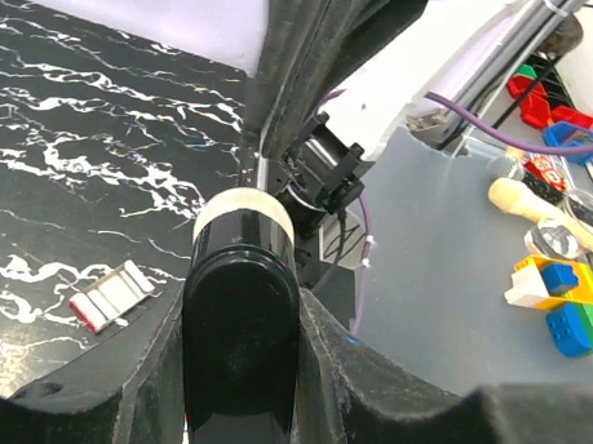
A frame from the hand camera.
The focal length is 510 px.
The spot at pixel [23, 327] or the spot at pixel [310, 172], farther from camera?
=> The spot at pixel [310, 172].
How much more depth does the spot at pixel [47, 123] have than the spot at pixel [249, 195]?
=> 38.3 cm.
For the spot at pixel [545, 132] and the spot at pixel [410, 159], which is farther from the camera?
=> The spot at pixel [545, 132].
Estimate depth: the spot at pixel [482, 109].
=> 79.7 cm.
